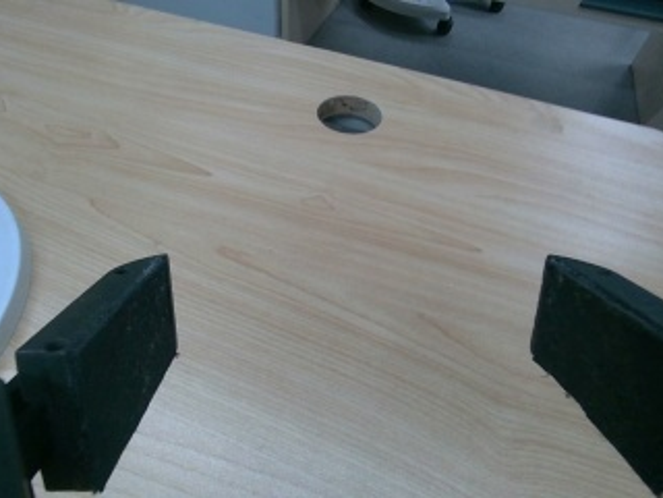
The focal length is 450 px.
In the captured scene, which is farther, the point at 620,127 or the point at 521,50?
the point at 521,50

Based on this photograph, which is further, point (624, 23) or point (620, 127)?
point (624, 23)

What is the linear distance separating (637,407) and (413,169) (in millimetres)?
251

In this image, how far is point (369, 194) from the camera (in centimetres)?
29.3

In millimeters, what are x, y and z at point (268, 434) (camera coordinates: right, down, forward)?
(-27, 80, 194)

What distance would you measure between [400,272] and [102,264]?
0.165 m

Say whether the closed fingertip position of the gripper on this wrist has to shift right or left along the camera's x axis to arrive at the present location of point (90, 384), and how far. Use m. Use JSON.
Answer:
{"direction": "left", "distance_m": 0.040}

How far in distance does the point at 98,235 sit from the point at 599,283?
0.251m

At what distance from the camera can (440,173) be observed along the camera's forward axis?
12.24 inches

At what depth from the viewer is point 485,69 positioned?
153.0 centimetres

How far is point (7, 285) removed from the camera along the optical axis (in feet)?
0.713

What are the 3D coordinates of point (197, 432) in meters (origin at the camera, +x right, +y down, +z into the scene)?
(-0.058, 0.079, 0.192)

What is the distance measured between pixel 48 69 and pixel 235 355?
1.002ft

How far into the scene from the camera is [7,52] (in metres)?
0.369

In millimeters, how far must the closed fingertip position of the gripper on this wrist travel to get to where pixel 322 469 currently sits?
114

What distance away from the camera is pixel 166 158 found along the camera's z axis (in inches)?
11.77

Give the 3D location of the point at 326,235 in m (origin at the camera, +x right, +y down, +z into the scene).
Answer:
(-0.003, -0.008, 0.268)

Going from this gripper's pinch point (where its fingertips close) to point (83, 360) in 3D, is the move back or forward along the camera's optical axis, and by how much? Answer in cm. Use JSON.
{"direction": "back", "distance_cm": 5.0}

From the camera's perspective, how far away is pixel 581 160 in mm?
332

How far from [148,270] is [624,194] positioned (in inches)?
12.99

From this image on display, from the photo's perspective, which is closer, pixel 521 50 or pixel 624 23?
pixel 624 23

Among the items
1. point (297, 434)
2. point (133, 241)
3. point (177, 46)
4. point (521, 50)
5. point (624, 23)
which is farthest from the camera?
point (521, 50)

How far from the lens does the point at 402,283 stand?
0.251 meters

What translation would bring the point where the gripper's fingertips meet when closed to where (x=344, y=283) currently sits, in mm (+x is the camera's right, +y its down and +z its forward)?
(2, 12, 135)

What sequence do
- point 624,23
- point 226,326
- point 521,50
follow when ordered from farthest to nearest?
point 521,50, point 624,23, point 226,326

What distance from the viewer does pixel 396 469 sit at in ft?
0.622

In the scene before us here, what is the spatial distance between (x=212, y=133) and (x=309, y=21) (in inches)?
55.10
